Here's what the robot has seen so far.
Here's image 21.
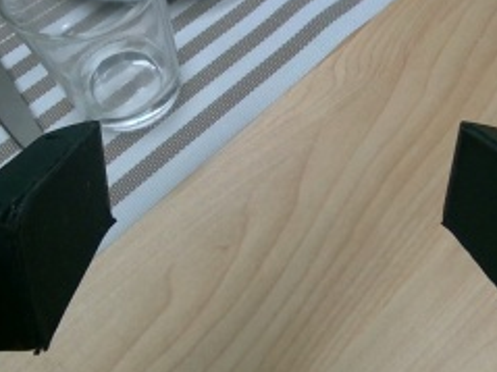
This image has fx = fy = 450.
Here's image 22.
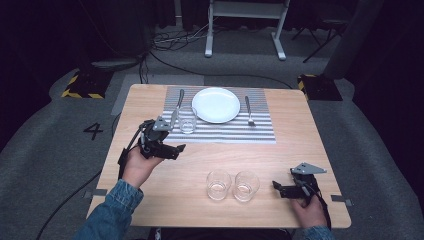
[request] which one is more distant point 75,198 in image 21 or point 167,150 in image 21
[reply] point 167,150 in image 21
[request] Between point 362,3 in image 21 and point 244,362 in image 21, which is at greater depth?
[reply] point 362,3 in image 21
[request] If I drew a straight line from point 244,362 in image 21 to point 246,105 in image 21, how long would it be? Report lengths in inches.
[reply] 5.5 inches
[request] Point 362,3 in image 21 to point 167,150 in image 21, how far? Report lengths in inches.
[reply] 6.4 inches
